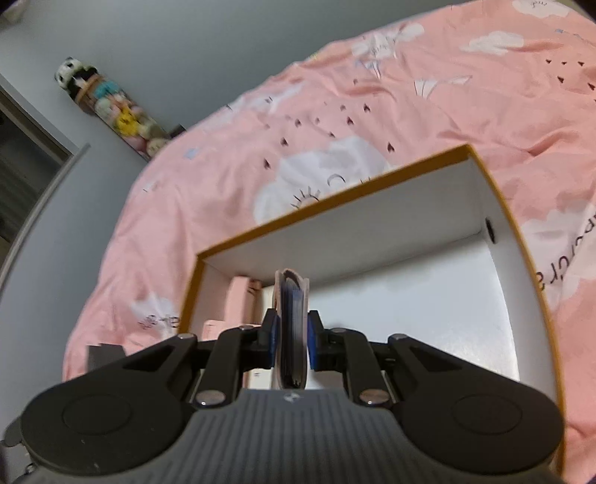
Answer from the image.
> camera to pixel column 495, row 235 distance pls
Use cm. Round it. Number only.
19
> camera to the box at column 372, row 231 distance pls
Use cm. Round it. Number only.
25
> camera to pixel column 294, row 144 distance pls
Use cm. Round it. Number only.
38
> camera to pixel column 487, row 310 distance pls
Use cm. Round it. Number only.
21
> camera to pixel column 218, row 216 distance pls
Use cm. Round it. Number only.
40
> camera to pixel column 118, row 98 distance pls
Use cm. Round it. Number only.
136
